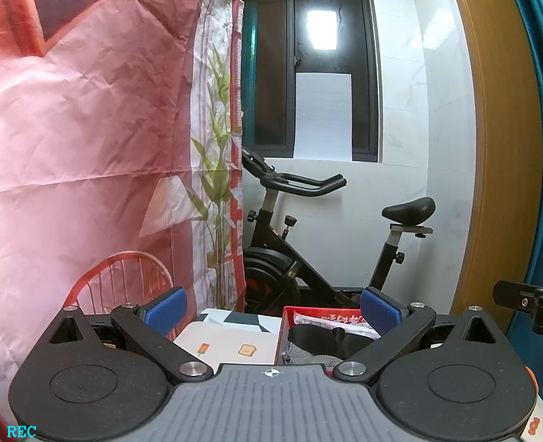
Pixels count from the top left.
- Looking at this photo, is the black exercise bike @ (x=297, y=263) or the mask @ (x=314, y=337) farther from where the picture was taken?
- That's the black exercise bike.
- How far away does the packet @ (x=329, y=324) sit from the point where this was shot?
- 0.605 m from the camera.
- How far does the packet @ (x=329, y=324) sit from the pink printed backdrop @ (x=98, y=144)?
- Estimated: 0.617 m.
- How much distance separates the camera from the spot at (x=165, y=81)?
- Looks like 0.536 m.
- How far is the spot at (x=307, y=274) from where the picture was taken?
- 1.237 m or so.
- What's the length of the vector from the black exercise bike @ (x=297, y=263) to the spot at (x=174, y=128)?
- Approximately 0.834 m.
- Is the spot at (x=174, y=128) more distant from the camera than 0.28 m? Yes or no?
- Yes
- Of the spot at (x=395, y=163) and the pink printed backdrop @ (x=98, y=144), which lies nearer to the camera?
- The pink printed backdrop @ (x=98, y=144).
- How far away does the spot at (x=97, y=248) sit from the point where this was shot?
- Estimated at 0.392 m.
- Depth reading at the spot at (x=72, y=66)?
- Estimated at 0.277 m.
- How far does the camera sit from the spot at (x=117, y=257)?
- It's about 0.447 m away.
